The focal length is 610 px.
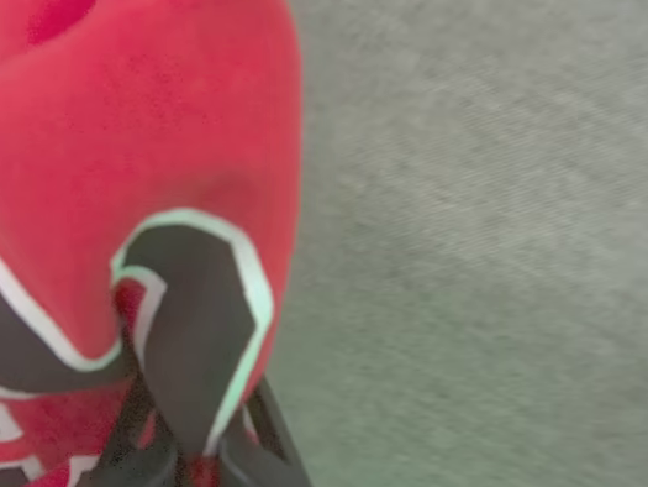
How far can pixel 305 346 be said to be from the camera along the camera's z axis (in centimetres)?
14.2

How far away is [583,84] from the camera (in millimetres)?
161

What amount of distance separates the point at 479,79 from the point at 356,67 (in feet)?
0.095

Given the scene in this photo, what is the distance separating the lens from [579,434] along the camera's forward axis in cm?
15.1

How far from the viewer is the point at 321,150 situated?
147 millimetres

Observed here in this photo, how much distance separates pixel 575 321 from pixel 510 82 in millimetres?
57

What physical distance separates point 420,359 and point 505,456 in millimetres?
29

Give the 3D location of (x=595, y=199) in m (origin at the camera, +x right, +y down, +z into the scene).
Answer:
(0.061, -0.010, 0.158)

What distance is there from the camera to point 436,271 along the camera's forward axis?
0.149m

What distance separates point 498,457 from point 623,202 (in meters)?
0.066

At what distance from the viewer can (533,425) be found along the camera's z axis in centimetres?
15.0

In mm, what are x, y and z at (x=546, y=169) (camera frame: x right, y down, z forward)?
(50, -17, 156)

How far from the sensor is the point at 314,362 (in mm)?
142

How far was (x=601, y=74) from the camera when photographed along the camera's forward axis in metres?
0.162

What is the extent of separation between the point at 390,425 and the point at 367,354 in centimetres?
1.7

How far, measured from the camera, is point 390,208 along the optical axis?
149 millimetres

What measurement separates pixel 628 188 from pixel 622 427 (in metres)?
0.054

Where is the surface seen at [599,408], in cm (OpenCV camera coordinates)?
(6.0, 3.7, 15.3)
